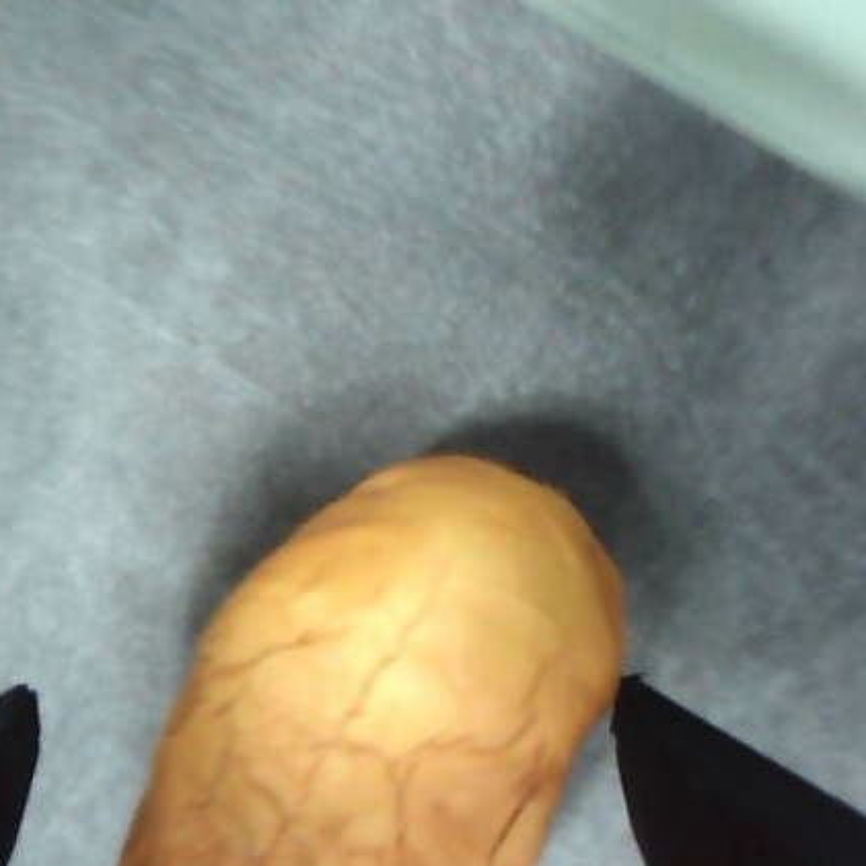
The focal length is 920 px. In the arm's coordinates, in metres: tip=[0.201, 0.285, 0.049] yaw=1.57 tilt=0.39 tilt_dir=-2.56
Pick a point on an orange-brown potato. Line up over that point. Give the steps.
Orange-brown potato: at (371, 720)
Spot straight below the gripper: (332, 713)
Gap right in the picture ≈ 0.008 m
Gap up in the picture ≈ 0.005 m
Picture right, in the arm's axes = (cos(yaw), sin(yaw)) = (cos(1.57), sin(1.57)) = (0.001, 1.000)
Picture up, in the arm's axes = (-sin(yaw), cos(yaw)) = (-1.000, 0.001)
Move = gap right * picture right + gap up * picture up = 0.008 * (0.001, 1.000) + 0.005 * (-1.000, 0.001) = (-0.005, 0.008) m
Goal = tip + move = (0.201, 0.285) + (-0.005, 0.008) = (0.196, 0.293) m
Length of the move = sqrt((-0.005)^2 + 0.008^2) = 0.009 m
Lined up already (within 0.02 m)? 0.009 < 0.02, so yes
